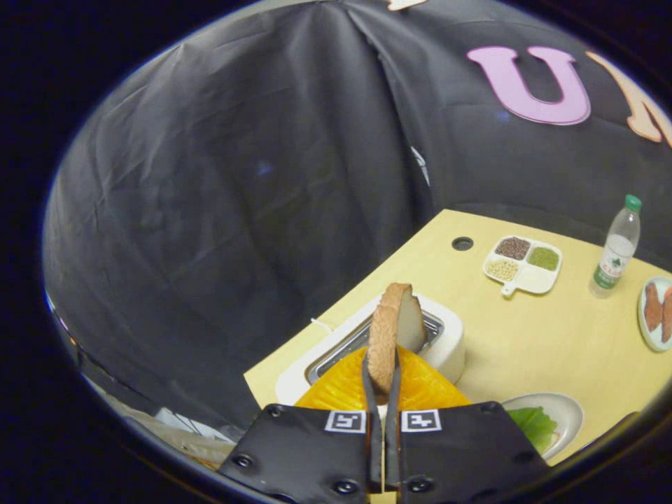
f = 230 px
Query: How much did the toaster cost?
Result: Can't tell from the photo.
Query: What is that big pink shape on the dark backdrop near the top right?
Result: It's a letter U.
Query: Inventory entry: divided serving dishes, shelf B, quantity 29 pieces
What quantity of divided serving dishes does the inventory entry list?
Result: The entry lists 29 pieces.
Query: Which is closer: the light yellow table seen at (540, 343), the toaster seen at (445, 343)?
Result: the toaster
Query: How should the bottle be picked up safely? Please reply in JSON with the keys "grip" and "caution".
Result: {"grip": "hold it around the middle of its body with gentle, even pressure", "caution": "avoid squeezing hard, since thin plastic can buckle, and keep it upright"}
Query: What is the depth value of the point at (278, 112), in m?
Result: 0.517 m
